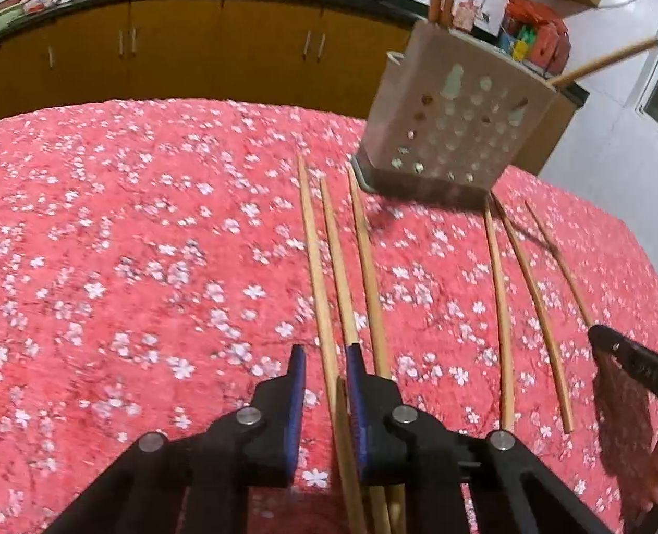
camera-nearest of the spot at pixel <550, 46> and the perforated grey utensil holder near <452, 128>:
the perforated grey utensil holder near <452, 128>
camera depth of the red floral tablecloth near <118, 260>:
15 cm
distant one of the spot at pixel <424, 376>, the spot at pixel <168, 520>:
the spot at pixel <424, 376>
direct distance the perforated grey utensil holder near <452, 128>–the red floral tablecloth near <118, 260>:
24 cm
